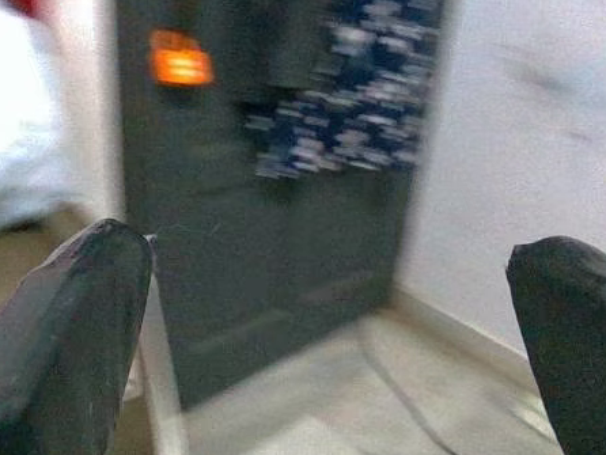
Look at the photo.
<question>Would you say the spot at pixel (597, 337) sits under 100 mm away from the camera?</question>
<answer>Yes.</answer>
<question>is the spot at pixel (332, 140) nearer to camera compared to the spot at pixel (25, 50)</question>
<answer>No.</answer>
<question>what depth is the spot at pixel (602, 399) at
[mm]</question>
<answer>74 mm.</answer>
